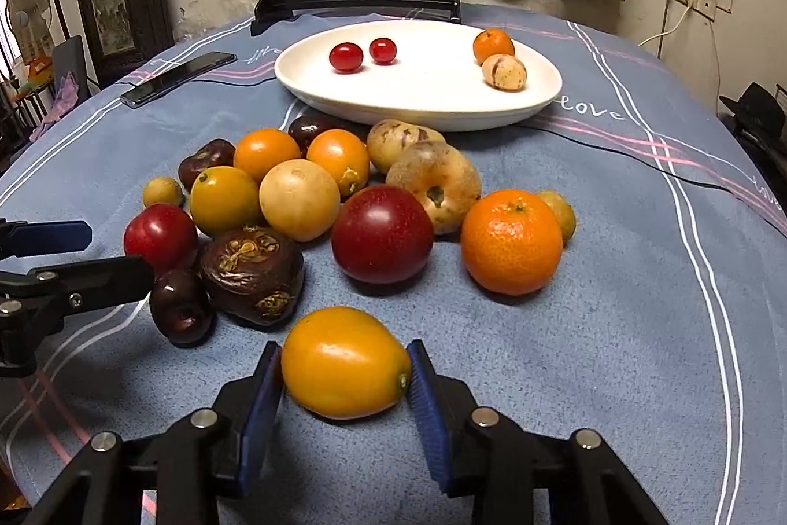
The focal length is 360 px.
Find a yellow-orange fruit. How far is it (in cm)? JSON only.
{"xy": [346, 370], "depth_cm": 10.0}
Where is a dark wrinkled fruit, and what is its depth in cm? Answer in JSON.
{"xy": [252, 274], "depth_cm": 13.4}
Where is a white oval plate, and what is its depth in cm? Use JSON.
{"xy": [425, 97], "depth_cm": 26.6}
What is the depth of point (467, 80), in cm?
28.5
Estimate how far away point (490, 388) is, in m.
0.119
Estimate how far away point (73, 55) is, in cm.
122.4
